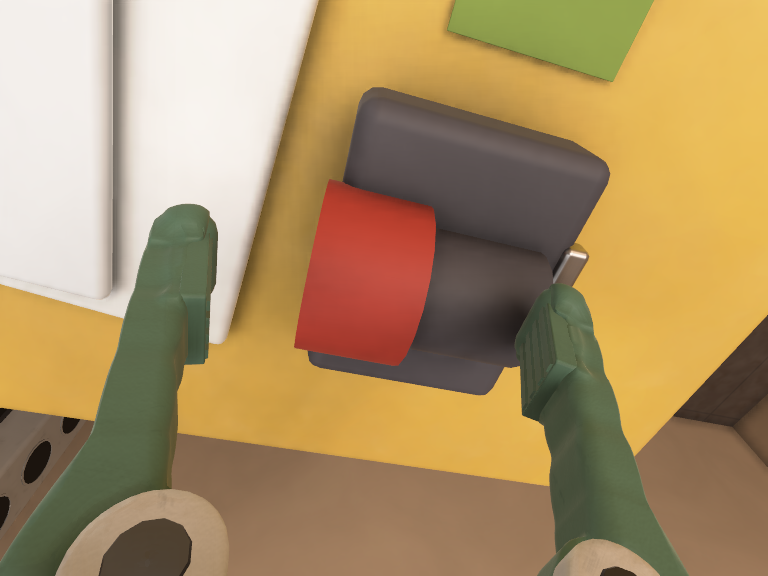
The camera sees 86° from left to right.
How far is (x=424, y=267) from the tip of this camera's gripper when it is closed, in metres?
0.016

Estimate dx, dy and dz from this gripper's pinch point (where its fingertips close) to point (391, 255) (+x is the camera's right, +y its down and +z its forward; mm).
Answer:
(4, -9, 2)

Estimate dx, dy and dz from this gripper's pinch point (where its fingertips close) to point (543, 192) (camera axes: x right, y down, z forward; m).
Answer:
(0.062, -0.034, 0.021)

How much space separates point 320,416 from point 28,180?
222 mm

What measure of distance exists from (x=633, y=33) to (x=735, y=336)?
214 millimetres

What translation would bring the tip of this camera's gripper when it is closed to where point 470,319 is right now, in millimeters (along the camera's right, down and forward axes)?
(33, 13, 15)

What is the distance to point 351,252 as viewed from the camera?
135mm

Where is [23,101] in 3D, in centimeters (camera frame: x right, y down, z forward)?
(-14.3, -7.4, 16.4)

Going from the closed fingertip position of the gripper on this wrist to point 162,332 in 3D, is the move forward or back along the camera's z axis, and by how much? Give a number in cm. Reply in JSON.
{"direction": "back", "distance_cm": 5.4}

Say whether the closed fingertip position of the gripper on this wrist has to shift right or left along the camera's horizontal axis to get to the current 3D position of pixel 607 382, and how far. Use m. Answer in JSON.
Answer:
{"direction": "right", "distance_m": 0.058}

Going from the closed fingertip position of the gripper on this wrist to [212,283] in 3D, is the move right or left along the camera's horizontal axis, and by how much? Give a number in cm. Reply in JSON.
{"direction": "left", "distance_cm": 5.0}

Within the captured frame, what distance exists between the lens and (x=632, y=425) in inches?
12.75

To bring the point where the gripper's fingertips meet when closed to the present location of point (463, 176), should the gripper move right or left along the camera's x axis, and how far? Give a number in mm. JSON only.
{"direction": "right", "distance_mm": 31}

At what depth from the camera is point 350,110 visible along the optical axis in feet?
0.642

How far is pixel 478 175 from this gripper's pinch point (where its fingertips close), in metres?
0.056

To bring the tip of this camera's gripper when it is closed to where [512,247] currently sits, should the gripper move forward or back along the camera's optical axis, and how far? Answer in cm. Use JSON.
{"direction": "forward", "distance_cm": 3.0}

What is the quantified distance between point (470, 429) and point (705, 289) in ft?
0.601

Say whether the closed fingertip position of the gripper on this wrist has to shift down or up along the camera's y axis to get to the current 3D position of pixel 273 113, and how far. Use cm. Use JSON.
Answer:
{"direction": "up", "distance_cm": 7.5}

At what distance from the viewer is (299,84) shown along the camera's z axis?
18.9cm

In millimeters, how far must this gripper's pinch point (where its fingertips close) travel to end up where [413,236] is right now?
20
